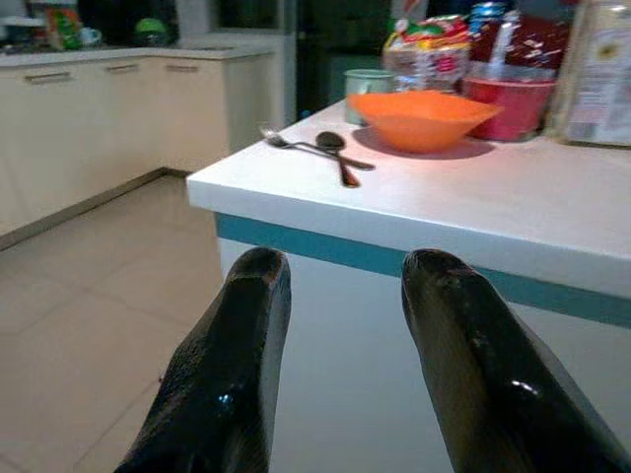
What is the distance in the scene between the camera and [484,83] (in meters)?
0.561

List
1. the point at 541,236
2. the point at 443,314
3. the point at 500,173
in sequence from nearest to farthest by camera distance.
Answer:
the point at 443,314, the point at 541,236, the point at 500,173

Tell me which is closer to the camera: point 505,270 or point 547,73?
point 505,270

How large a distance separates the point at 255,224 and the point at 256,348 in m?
0.385

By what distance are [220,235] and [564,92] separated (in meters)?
0.524

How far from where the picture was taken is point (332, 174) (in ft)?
1.479

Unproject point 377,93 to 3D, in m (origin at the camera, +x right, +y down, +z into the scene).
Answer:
(0.097, -0.223, 0.634)

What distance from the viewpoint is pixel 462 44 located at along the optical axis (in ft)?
2.161

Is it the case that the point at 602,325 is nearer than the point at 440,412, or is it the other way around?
the point at 440,412

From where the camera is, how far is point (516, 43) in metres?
0.616

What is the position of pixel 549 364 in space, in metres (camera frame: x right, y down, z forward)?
(0.036, 0.020, 0.061)

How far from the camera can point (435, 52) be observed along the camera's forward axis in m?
0.669

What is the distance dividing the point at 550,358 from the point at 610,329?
359mm

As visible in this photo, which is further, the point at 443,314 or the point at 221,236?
the point at 221,236

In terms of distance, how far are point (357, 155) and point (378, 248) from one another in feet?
0.565

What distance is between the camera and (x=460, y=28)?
688mm

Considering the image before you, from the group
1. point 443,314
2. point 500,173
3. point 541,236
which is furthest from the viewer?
point 500,173

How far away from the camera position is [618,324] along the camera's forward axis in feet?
1.104

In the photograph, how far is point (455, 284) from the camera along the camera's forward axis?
7.7 cm

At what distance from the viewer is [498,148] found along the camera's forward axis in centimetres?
55.6

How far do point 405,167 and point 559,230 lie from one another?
0.189m

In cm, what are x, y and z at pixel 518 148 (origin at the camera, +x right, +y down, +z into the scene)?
(28.4, -11.9, 55.7)

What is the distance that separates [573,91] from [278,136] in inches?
16.24
